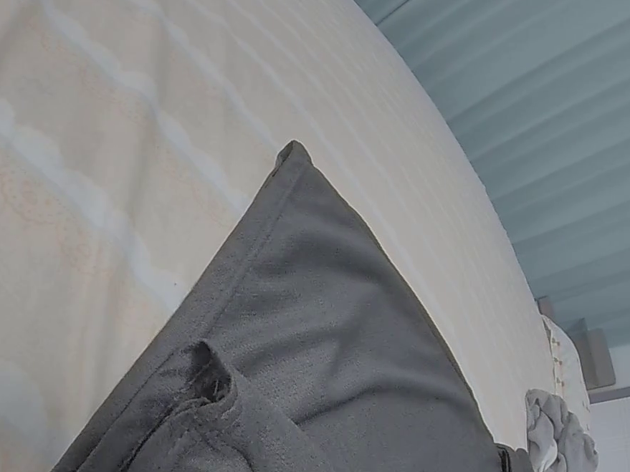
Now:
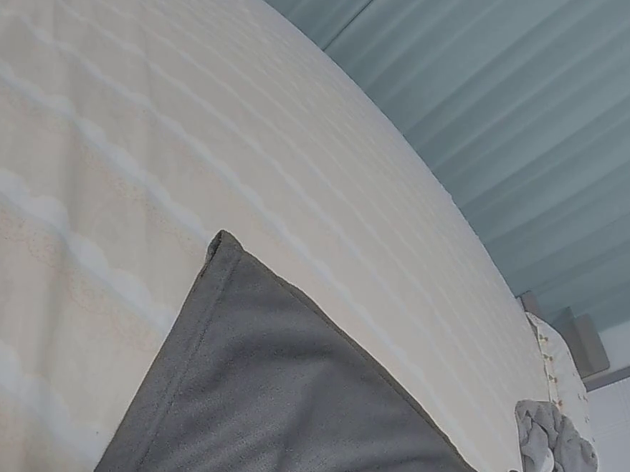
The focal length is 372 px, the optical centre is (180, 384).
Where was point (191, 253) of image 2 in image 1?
[263, 155]
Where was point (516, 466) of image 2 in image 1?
[523, 446]
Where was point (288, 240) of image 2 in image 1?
[345, 171]
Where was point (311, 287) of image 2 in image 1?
[363, 218]
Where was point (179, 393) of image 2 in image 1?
[252, 267]
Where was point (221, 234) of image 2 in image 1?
[293, 144]
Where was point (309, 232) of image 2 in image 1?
[363, 171]
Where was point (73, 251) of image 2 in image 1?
[160, 123]
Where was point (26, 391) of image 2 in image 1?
[111, 228]
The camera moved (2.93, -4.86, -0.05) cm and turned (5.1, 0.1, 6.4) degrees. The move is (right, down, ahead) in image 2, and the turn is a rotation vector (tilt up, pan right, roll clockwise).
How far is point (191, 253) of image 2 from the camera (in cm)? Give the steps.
In image 1: (263, 155)
Lens distortion: too large to triangulate
Depth ≈ 21.8 cm
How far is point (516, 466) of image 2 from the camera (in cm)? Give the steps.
In image 1: (523, 446)
Lens distortion: too large to triangulate
Depth ≈ 45.2 cm
